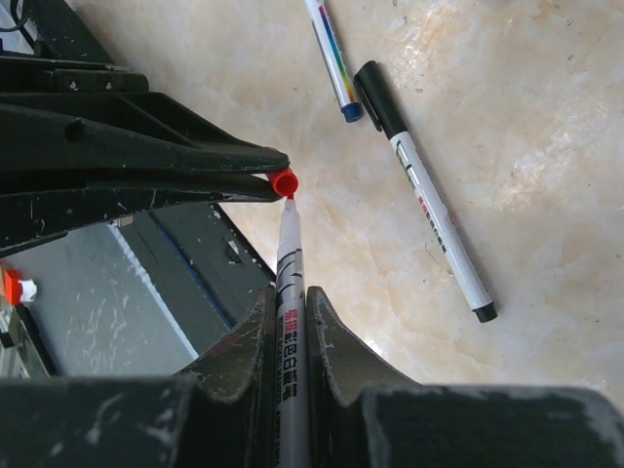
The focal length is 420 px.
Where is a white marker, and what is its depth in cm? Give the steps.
Position in the image: (374, 92)
Endpoints: (362, 67), (486, 321)
Apparent size = √((486 - 362)² + (321 - 67)²) = 283 px
Physical size ≈ 14.0 cm
Distance = focal length · physical size / apparent size = 420 · 14.0 / 283 = 20.8 cm
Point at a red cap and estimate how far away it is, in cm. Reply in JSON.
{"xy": [282, 179], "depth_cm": 18.0}
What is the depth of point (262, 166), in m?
0.176
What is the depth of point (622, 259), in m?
0.168
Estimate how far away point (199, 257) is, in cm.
34.3
